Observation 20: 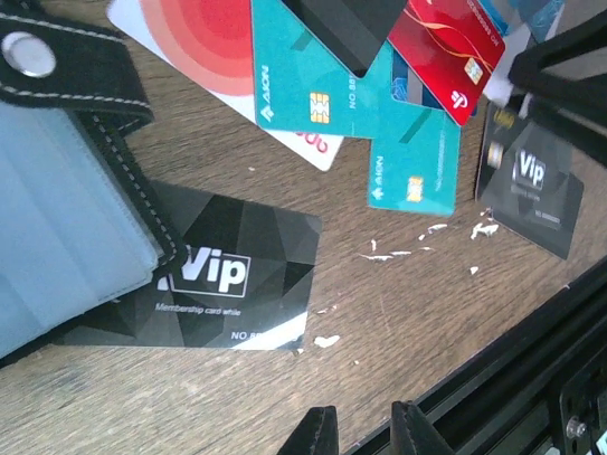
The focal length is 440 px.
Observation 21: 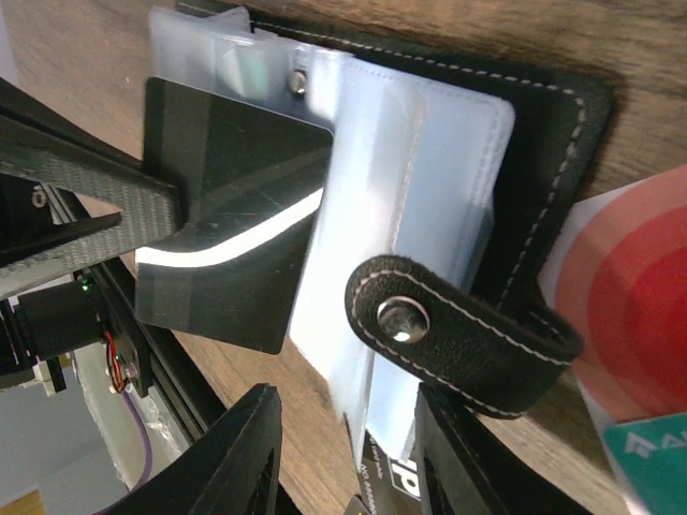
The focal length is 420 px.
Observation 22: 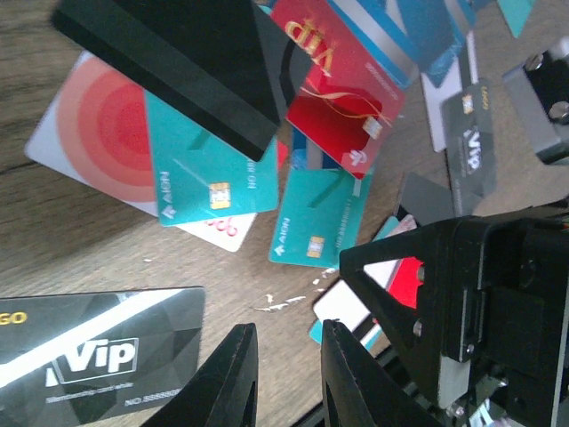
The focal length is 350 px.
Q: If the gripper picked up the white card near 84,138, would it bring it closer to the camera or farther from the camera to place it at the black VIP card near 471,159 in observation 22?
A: farther
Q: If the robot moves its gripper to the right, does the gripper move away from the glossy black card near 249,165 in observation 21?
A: yes
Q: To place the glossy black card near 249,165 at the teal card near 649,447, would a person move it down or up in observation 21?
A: down
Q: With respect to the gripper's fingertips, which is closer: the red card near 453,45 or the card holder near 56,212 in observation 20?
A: the card holder
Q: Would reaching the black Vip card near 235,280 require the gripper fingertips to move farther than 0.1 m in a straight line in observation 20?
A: no
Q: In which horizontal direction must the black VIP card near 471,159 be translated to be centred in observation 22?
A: left
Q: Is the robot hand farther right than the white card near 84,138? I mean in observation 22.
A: yes
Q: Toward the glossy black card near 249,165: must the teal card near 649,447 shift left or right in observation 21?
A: left
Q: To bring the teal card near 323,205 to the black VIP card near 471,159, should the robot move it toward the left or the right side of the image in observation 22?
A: right
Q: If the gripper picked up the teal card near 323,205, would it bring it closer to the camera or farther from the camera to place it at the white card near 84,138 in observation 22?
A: closer
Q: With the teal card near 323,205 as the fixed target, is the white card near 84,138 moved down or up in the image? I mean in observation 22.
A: down
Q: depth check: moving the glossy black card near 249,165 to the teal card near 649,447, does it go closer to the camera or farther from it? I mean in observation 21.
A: closer
